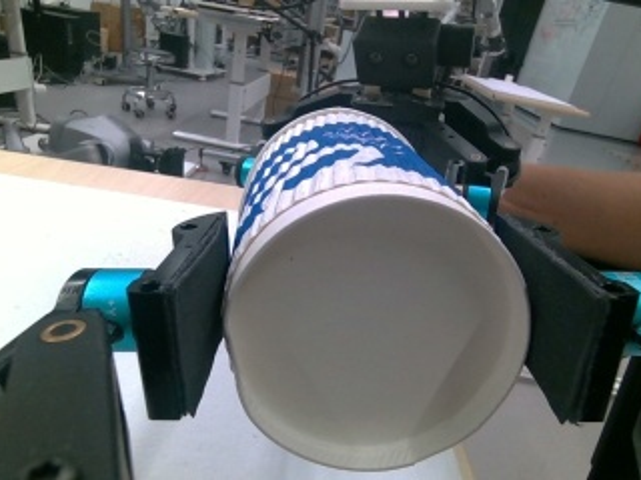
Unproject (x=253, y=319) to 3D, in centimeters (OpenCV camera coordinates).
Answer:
(-1.3, 1.5, 8.3)

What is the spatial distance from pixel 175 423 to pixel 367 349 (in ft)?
0.594

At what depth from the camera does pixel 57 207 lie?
1.344 ft

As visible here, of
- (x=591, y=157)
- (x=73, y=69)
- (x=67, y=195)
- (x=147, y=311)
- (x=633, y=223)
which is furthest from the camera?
(x=591, y=157)

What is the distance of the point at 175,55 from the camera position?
15.207 ft

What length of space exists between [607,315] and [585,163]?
4480 millimetres

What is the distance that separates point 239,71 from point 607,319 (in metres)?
2.654

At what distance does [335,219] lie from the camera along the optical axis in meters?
0.078

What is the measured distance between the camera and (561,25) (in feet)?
15.224

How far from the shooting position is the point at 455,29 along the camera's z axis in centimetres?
20.8

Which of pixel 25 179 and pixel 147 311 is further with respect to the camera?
pixel 25 179

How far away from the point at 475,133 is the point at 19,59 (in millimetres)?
2614

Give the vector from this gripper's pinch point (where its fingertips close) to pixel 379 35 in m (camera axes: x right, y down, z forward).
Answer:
(0.019, -0.107, 0.098)

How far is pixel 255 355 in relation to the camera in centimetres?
8.5

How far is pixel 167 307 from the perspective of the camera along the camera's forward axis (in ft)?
0.233

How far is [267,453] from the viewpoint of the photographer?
0.222 m

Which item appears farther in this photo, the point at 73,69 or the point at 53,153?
the point at 73,69

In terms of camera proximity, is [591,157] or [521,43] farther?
[521,43]

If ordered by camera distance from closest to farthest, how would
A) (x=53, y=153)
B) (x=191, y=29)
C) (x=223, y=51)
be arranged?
(x=53, y=153)
(x=191, y=29)
(x=223, y=51)

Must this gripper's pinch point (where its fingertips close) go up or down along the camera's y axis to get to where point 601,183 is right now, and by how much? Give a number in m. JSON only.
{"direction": "up", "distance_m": 0.050}

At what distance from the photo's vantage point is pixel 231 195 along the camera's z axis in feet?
1.713

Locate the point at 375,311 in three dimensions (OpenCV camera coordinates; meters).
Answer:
(0.011, 0.014, 0.085)

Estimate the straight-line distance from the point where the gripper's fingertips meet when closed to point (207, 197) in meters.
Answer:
0.417

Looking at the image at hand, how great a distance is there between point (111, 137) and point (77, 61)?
2.641m

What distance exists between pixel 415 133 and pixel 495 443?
187mm

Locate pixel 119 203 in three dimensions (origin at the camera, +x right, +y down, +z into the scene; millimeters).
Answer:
(-205, -38, 441)

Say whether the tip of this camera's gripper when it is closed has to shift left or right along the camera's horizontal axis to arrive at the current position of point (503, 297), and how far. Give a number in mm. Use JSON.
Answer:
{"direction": "right", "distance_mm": 25}
